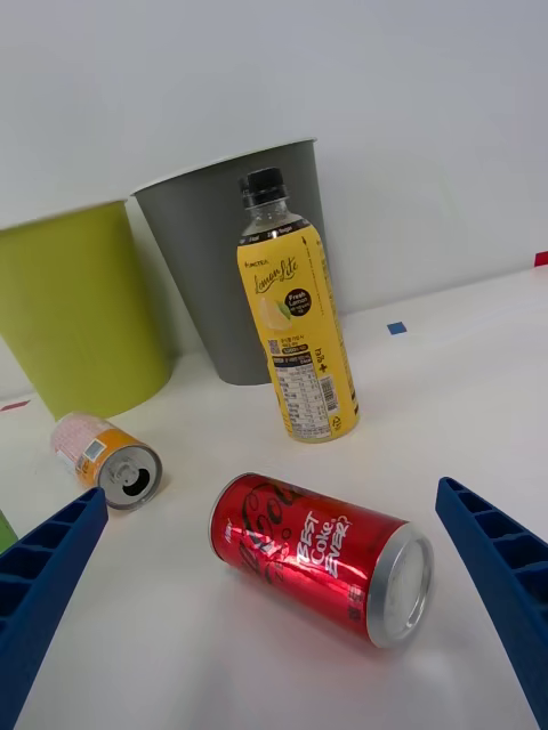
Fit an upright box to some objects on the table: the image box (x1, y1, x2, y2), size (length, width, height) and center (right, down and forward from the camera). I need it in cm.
1. red coke can: [209, 473, 433, 648]; [10.4, 4.3, 5.4]; [1.8, 9.6, 21.9] cm

